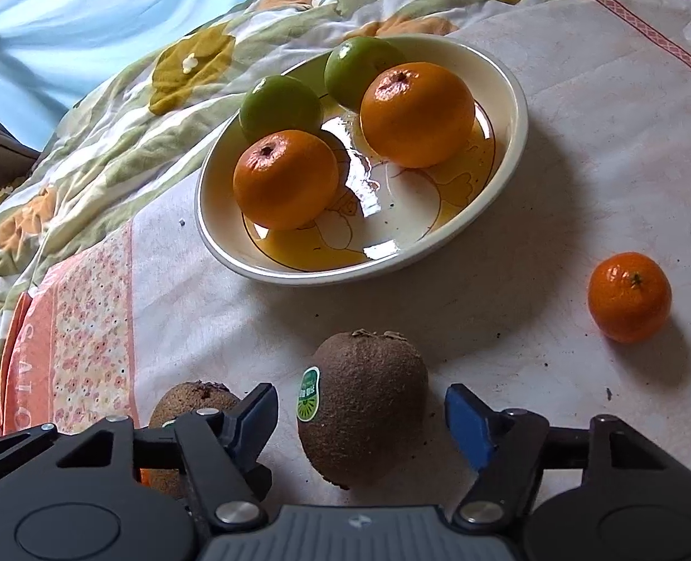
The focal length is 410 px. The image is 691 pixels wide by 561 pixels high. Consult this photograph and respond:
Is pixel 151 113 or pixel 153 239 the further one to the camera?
pixel 151 113

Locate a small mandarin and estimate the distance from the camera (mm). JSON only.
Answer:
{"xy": [629, 297], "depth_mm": 131}

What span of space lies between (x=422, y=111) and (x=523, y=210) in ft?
0.234

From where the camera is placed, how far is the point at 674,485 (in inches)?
1.96

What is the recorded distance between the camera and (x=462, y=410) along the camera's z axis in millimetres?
108

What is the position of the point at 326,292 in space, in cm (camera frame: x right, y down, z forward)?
(-1.0, 0.6, 21.7)

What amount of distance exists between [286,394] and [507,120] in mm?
183

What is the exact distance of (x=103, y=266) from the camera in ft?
1.036

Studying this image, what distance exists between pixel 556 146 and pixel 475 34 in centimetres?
14.7

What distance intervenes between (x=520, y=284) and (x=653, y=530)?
0.148 meters

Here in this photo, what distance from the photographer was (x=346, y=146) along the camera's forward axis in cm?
25.7

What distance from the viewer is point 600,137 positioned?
199mm

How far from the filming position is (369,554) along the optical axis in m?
0.048

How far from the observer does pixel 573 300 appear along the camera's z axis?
6.57 inches

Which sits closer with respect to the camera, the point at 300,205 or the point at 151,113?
the point at 300,205

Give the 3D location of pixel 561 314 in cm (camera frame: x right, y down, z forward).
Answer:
(9.6, 1.4, 16.6)

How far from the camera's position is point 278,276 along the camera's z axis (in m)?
0.185

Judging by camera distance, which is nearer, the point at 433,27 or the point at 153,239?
the point at 153,239
